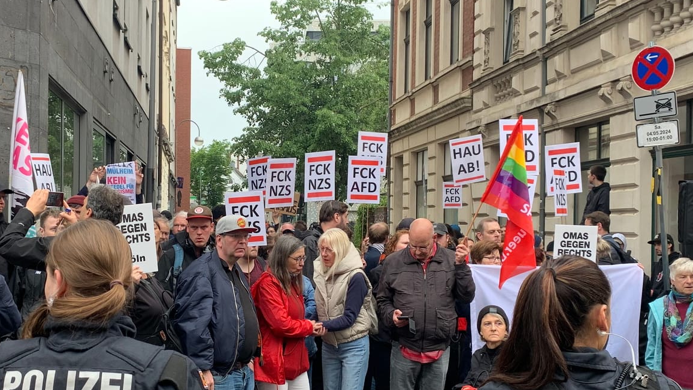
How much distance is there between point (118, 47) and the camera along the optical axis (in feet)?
58.2

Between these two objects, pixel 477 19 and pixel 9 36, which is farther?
pixel 477 19

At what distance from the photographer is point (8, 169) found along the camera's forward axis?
844 centimetres

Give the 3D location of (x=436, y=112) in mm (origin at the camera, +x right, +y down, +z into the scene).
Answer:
(2631, -2405, 24737)

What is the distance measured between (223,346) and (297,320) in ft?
2.73

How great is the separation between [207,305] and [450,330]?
2246mm

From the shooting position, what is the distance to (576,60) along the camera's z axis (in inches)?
624

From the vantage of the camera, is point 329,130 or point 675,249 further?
point 329,130

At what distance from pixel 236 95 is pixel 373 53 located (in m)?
6.73

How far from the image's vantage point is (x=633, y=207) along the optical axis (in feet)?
45.1

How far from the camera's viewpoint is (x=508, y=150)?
23.6 feet

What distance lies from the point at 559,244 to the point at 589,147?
8.14m

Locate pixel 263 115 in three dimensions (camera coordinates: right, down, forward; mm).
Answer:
(-3920, -3726, 38592)

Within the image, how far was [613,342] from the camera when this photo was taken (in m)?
7.14

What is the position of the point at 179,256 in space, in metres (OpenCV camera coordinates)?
(-1.28, 0.47, 6.24)

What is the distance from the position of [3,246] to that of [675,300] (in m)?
5.09

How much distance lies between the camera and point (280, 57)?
3730cm

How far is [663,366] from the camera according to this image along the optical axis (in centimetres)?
673

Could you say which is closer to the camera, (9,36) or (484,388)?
(484,388)

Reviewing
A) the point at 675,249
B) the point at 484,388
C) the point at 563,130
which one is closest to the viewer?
the point at 484,388

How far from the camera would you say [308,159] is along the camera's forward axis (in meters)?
12.9

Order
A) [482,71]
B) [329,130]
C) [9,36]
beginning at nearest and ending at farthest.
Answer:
[9,36], [482,71], [329,130]

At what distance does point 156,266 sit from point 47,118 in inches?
179
